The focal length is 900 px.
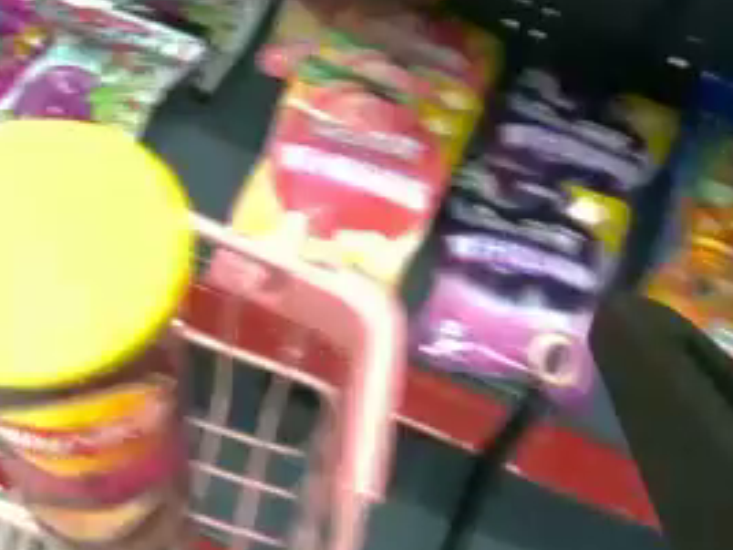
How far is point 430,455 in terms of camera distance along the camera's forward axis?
36.89 inches

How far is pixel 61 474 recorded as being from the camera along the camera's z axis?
22.5cm

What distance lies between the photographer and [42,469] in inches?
8.71

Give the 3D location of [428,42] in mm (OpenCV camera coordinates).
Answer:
(38, -158, 649)

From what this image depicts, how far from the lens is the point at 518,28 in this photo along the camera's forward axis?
693 millimetres

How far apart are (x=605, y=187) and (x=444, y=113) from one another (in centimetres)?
12.0

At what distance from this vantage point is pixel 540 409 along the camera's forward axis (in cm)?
54.9

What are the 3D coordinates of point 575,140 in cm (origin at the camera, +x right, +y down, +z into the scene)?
(13.5, -8.7, 64.5)

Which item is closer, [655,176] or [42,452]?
[42,452]

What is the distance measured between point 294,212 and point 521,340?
0.155 m

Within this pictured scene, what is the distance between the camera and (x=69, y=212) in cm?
19.1

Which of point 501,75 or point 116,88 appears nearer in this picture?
point 116,88

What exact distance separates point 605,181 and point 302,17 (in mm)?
231

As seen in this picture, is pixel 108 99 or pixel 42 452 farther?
pixel 108 99

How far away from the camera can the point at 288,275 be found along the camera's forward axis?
0.299 metres

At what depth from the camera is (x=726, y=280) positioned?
1.969ft

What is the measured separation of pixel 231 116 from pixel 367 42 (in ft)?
0.353

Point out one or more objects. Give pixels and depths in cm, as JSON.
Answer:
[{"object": "can", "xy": [53, 326], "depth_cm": 17.7}]
